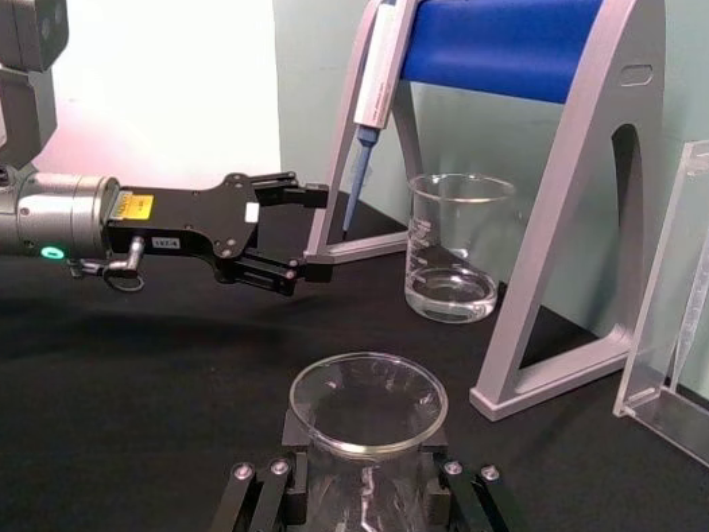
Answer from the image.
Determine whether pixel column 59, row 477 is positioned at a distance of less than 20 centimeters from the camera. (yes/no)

no

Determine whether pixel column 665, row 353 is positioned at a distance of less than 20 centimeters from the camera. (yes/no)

no

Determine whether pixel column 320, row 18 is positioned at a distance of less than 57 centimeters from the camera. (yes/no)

no

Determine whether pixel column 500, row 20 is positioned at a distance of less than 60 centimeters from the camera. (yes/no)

yes

